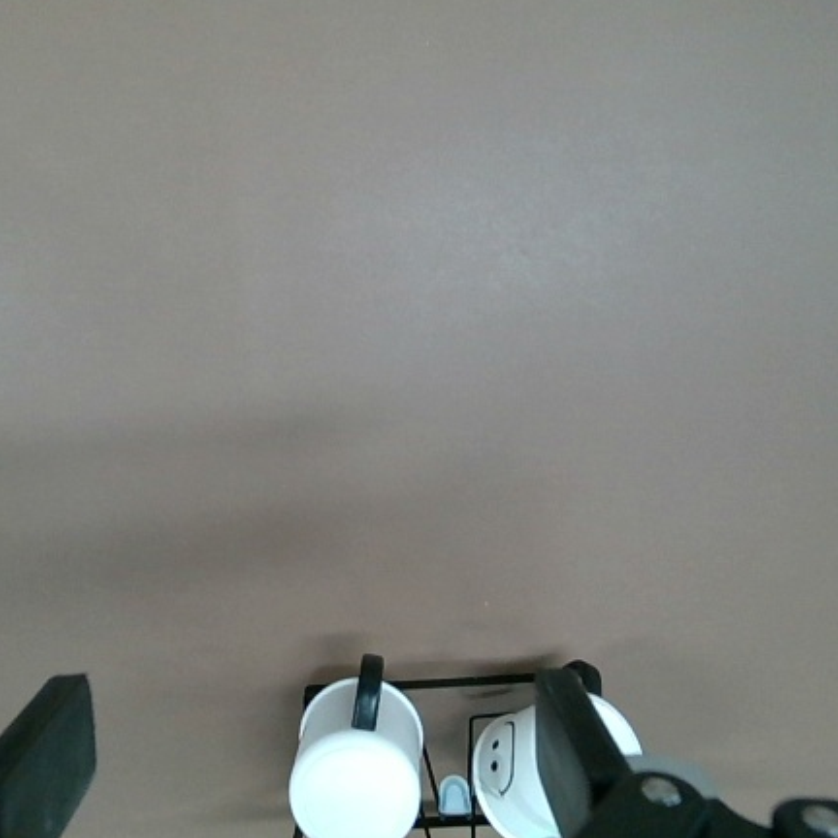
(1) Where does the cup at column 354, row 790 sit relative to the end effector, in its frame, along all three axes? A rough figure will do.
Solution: right: 1 centimetre, down: 23 centimetres, forward: 31 centimetres
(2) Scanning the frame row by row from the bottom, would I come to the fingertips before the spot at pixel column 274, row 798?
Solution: no
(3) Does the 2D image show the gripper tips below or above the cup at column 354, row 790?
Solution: above
